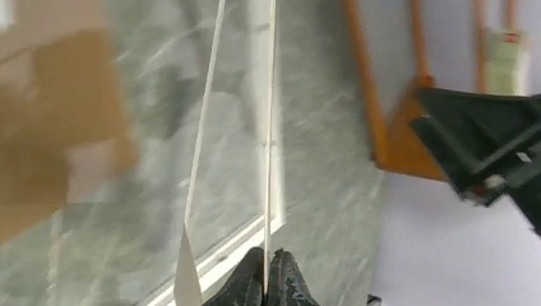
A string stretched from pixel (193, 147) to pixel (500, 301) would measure 0.602m.
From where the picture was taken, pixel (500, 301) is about 0.816m away.
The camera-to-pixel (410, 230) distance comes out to 0.897m.
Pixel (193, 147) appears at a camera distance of 0.449m.
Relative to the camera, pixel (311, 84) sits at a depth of 0.597m.
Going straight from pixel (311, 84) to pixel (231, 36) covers 0.152m.
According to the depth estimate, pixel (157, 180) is 0.420m from the camera.
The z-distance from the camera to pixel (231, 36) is 0.468m.
